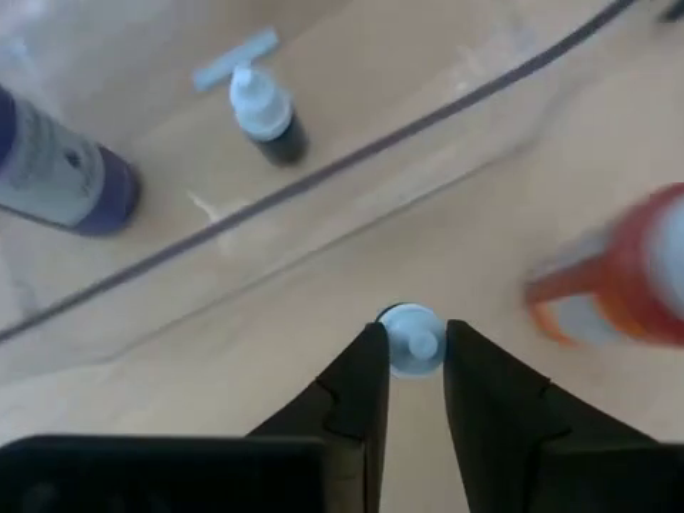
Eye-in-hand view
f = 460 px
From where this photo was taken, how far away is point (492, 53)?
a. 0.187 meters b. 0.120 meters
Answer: a
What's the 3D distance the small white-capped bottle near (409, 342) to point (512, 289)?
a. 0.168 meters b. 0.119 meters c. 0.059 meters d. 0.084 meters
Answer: d
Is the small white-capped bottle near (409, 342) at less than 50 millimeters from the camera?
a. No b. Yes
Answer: a
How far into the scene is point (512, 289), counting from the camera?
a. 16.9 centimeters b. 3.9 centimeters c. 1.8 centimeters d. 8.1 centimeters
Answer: a
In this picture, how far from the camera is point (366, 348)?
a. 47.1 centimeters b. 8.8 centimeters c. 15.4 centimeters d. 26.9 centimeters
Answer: b
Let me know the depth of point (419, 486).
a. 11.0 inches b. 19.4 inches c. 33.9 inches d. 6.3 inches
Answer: d
